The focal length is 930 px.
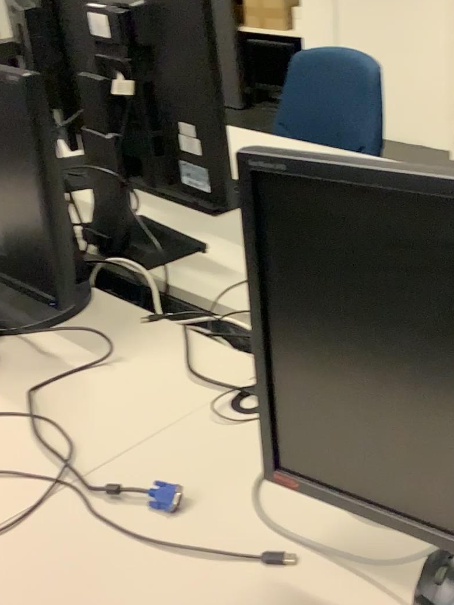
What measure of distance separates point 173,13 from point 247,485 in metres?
0.88

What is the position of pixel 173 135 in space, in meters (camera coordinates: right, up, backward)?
(-0.10, 0.31, -1.73)

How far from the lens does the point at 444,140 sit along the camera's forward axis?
14.5 feet

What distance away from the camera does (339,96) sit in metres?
2.43

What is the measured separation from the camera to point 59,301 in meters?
1.59

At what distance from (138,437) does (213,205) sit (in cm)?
85

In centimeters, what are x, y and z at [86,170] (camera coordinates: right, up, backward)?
(-28, 26, -186)

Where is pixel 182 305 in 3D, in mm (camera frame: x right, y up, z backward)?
(-79, -7, -1663)

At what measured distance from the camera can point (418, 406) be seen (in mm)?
829

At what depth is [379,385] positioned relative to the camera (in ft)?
2.79

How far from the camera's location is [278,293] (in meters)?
0.89

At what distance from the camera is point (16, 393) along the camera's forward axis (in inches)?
56.1

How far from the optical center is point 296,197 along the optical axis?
833 millimetres

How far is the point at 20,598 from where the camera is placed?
1030 mm
